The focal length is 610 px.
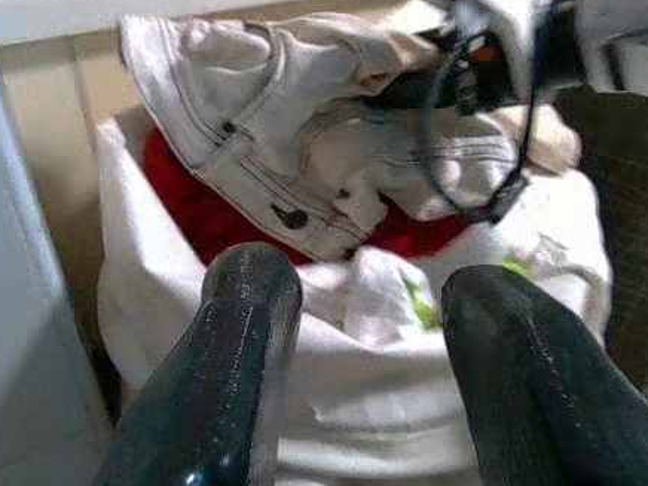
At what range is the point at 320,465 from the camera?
0.979 feet

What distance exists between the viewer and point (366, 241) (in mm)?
420

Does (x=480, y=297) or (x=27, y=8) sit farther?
(x=27, y=8)

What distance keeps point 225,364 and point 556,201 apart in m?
0.39

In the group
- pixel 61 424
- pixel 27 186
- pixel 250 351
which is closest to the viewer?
pixel 250 351

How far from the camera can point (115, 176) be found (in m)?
0.41

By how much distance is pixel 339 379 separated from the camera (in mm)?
289

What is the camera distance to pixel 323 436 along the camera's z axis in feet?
0.98

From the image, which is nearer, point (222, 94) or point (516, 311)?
point (516, 311)

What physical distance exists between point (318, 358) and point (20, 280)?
0.15 meters

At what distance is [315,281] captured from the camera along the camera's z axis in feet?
1.11

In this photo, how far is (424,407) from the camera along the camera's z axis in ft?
0.96

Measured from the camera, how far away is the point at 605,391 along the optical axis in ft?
0.22

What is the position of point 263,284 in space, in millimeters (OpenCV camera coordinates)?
(-8, 6, 85)

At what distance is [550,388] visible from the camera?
0.07 meters

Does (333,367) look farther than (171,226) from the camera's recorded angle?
No

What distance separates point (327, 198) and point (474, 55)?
140mm

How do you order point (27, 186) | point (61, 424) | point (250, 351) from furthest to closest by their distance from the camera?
point (61, 424) > point (27, 186) > point (250, 351)

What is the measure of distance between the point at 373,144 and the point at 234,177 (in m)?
0.10

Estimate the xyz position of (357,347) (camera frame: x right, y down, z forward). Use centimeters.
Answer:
(1.5, 4.8, 28.4)

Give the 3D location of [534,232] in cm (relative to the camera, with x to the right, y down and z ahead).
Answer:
(13.5, -0.7, 39.1)

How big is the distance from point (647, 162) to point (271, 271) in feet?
1.66

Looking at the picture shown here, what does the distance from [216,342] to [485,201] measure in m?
0.33
